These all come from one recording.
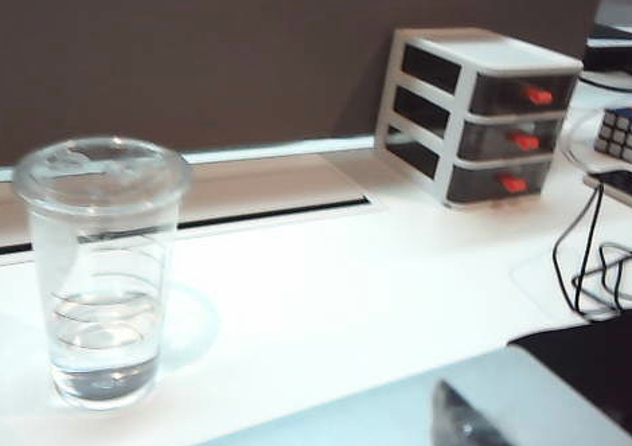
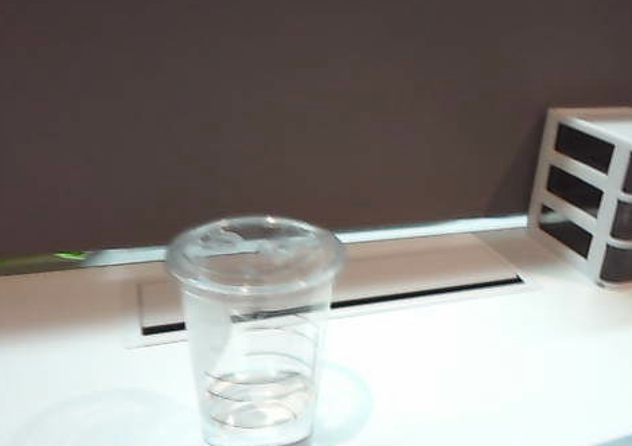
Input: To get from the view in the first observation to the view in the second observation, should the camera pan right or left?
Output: left
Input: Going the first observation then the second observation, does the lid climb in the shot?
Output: no
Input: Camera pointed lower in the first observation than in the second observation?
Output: yes
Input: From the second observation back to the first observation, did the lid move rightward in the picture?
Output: no
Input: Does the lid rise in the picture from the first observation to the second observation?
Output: no
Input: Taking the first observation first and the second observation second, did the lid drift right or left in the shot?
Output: right
